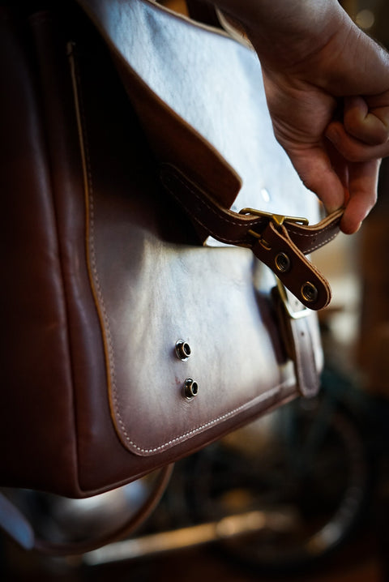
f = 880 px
What is the true length of the brass buckle at (275,216), not its size in pixels (centimeters)? Number only.
4.2
